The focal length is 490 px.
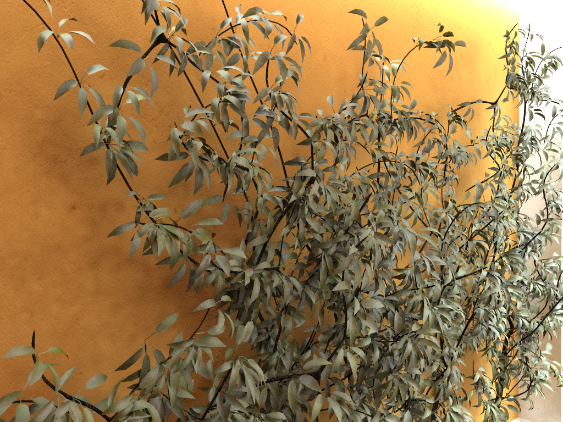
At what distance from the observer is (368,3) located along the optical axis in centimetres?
216

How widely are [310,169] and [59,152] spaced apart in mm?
740

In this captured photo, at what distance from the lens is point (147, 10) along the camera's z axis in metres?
1.23

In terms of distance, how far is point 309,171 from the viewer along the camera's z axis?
1.52m

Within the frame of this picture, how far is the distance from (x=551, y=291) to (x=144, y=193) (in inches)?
84.9

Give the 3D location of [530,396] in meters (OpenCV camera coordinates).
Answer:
(1.54, 1.15, 3.02)

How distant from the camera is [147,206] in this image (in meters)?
1.35

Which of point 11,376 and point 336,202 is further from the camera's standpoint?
point 336,202

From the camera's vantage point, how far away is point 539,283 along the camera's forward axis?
2.59 metres

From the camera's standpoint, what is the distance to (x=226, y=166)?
4.40ft

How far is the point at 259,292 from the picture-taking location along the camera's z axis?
4.85ft

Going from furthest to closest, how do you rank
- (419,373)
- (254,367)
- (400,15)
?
1. (400,15)
2. (419,373)
3. (254,367)

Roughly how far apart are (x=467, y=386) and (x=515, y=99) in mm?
1736

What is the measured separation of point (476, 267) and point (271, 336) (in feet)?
4.28

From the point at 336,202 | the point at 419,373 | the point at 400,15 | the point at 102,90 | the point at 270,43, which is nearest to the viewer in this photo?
the point at 102,90

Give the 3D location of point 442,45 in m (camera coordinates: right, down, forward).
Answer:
(0.63, -0.65, 1.90)

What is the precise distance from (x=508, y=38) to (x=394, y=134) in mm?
817

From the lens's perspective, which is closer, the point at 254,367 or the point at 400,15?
the point at 254,367

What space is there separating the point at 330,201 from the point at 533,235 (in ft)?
5.08

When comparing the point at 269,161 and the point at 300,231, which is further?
the point at 269,161

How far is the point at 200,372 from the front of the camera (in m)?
1.15

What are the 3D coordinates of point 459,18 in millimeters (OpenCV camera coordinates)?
(952, -1028, 2609)

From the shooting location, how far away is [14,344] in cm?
130
